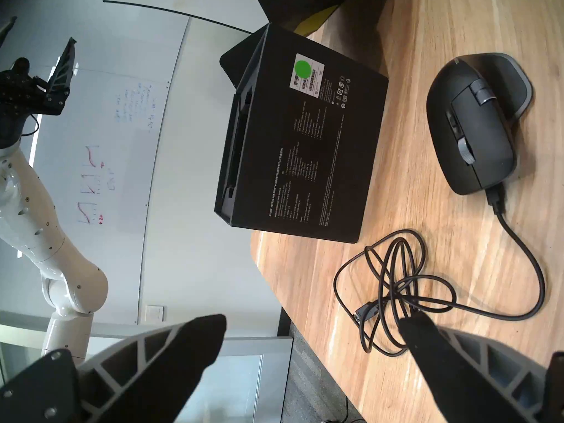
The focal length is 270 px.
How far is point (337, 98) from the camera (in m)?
0.28
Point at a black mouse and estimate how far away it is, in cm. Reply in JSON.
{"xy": [467, 117], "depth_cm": 16.6}
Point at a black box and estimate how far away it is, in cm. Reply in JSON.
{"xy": [305, 120], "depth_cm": 27.4}
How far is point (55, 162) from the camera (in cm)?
150.6
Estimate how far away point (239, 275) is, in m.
2.15
